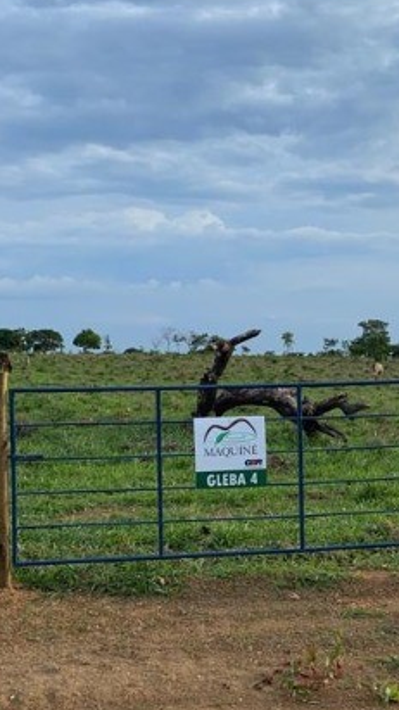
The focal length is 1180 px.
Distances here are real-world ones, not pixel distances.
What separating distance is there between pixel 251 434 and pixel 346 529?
8.27ft

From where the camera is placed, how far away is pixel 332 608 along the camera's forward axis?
28.3 ft

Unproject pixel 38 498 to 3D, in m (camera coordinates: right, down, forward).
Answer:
(-1.86, 1.66, 13.65)

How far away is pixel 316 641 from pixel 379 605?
1.06m

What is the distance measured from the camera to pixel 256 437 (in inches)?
375

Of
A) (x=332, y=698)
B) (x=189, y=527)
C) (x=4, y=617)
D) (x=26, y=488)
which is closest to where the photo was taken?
(x=332, y=698)

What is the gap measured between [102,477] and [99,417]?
6571mm

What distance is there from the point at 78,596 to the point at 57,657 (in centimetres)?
141

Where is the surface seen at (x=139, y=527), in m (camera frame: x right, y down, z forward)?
(-0.61, 1.75, 11.90)

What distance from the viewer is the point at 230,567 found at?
9.66 meters

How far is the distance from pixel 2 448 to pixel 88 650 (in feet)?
6.44

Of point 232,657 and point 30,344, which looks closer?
point 232,657

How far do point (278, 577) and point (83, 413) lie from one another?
1353cm

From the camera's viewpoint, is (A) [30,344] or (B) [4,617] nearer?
(B) [4,617]

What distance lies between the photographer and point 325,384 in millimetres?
9948

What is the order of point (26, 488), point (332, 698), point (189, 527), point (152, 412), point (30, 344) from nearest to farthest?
point (332, 698) → point (189, 527) → point (26, 488) → point (152, 412) → point (30, 344)

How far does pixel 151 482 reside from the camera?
14798mm

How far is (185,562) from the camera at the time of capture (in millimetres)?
9805

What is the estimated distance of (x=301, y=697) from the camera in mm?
6863

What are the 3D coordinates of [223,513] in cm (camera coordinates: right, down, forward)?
(26, 170, 1257)

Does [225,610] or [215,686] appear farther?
[225,610]

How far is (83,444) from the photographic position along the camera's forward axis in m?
18.3

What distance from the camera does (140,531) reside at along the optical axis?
38.4 feet
